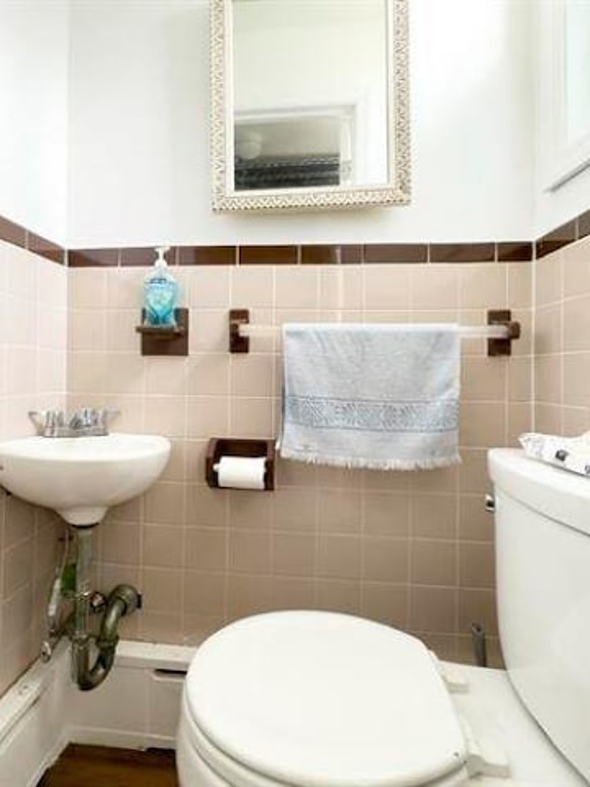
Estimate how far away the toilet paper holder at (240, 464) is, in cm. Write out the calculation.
Endpoints: (204, 464), (275, 464)
True span ≈ 19.1 cm
Span in pixels = 275 − 204 = 71 px
Focal length ≈ 450 px
Depth = focal length × true span ÷ span in pixels = 450 × 19.1 ÷ 71 = 121.1 cm
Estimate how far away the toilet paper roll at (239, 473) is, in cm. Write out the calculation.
Endpoints: (213, 469), (266, 471)
True span ≈ 13.3 cm
Span in pixels = √((266 − 213)² + (471 − 469)²) = 53 px
Depth = focal length × true span ÷ span in pixels = 450 × 13.3 ÷ 53 = 112.9 cm
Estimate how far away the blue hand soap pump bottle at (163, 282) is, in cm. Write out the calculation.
Endpoints: (164, 246), (159, 328)
True span ≈ 21.8 cm
Span in pixels = √((164 − 159)² + (328 − 246)²) = 82 px
Depth = focal length × true span ÷ span in pixels = 450 × 21.8 ÷ 82 = 119.6 cm
